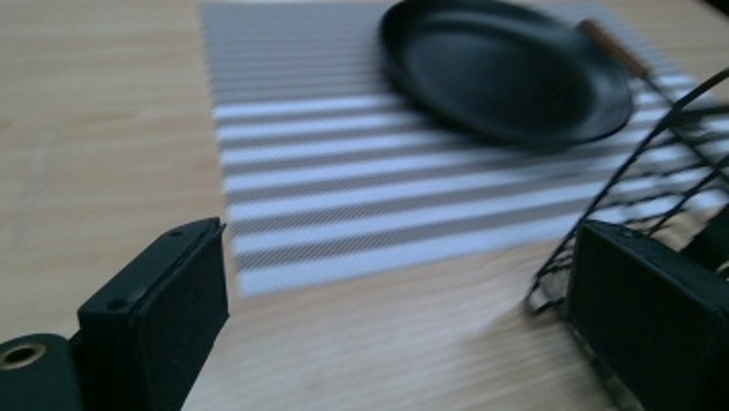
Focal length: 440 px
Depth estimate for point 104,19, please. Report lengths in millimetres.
359mm
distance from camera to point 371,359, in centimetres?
21.0cm
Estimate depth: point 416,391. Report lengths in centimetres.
20.4cm
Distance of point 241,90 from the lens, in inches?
12.8in
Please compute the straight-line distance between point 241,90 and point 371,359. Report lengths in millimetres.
217mm
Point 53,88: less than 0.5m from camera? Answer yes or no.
yes
